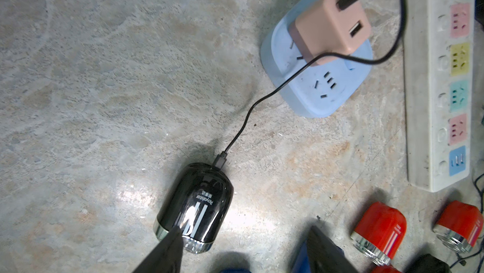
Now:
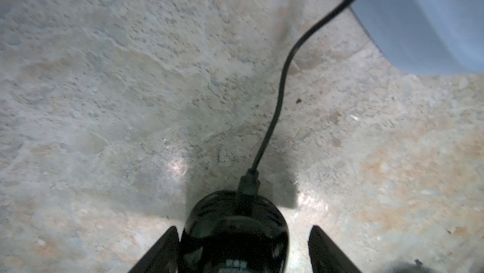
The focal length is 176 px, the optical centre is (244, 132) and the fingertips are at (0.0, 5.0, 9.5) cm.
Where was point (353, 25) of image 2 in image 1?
[277, 94]
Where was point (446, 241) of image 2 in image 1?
[329, 203]
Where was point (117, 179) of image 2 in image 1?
[151, 164]
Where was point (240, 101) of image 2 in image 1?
[227, 123]
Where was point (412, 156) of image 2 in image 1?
[308, 155]
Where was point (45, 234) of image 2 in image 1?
[90, 204]
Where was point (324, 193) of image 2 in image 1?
[268, 175]
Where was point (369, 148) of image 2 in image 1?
[288, 150]
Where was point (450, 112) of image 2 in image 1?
[321, 134]
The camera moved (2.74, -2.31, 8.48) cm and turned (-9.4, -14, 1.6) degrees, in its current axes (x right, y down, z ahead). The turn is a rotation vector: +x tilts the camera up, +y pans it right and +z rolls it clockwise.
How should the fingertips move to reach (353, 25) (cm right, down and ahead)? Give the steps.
Same point in image 1: (277, 94)
Lens distortion: small
Corrected for the turn = (277, 94) rotated by (9.4, 14, -1.6) degrees = (326, 56)
Disparity in y = 56 - 25 = 31 px
Pixels from centre = 56 - 132 = -76 px
Depth = (focal length * move down - pixels from centre * move ahead) / disparity = (176 * (-2.31) - (-76) * 8.48) / 31 = (-406.56 - (-644.48)) / 31 = 237.92 / 31 = 7.7 cm
Right of the camera ≈ 4.8 cm
Down from the camera ≈ -4.4 cm
From the fingertips = (right, down, depth) - fingertips = (4.8, -4.4, 7.7) - (0.0, 5.0, 9.5) = (4.8, -9.4, -1.8) cm
Between the fingers? no
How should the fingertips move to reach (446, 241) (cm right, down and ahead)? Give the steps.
Same point in image 1: (329, 203)
Lens distortion: small
Corrected for the turn = (329, 203) rotated by (9.4, 14, -1.6) degrees = (385, 177)
Disparity in y = 177 - 241 = -64 px
Pixels from centre = 177 - 132 = 45 px
Depth = (focal length * move down - pixels from centre * move ahead) / disparity = (176 * (-2.31) - 45 * 8.48) / (-64) = (-406.56 - 381.6) / (-64) = -788.16 / (-64) = 12.3 cm
Right of the camera ≈ 14.2 cm
Down from the camera ≈ 7.1 cm
From the fingertips = (right, down, depth) - fingertips = (14.2, 7.1, 12.3) - (0.0, 5.0, 9.5) = (14.2, 2.1, 2.8) cm
Between the fingers? no
